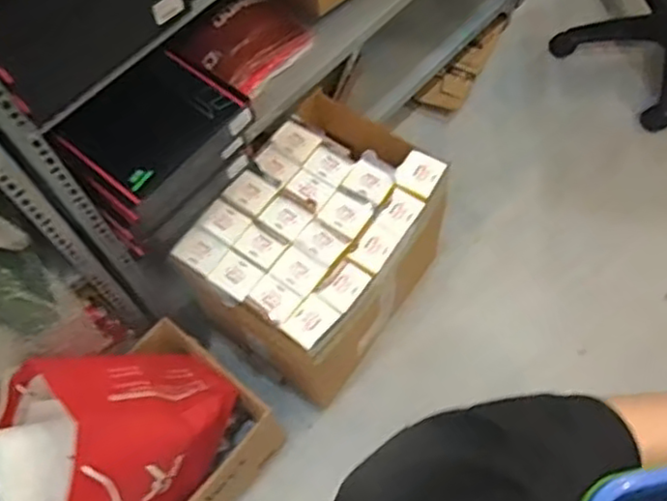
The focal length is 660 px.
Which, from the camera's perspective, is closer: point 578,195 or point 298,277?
point 298,277

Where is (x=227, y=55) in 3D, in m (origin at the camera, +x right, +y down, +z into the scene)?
(-0.177, -0.325, 1.106)

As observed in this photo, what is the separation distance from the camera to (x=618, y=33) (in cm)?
166.0

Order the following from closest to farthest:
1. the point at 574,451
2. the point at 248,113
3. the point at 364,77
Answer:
the point at 574,451 < the point at 248,113 < the point at 364,77

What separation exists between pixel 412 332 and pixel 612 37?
926 mm

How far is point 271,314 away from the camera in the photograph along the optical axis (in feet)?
3.398

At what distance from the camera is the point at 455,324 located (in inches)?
54.92

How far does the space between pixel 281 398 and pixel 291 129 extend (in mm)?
588

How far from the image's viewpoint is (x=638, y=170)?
1.647 meters

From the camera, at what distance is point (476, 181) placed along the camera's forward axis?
5.268ft

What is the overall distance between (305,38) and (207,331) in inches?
25.21

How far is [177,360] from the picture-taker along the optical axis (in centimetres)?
113.6

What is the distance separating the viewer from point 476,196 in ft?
4.875

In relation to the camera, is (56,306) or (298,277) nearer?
(56,306)

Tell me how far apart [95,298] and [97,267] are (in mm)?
141

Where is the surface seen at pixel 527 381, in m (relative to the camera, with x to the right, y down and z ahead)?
(0.405, 0.274, 1.382)

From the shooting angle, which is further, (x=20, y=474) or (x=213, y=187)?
(x=213, y=187)

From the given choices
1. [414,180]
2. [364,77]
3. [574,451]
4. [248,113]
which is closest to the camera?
[574,451]

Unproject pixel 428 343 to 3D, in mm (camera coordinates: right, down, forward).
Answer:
(200, 196, 1393)

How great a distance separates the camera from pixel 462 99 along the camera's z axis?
5.421 ft

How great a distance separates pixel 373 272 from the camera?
42.17 inches

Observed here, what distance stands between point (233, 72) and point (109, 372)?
0.529m

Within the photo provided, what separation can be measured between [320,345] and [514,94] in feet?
3.080
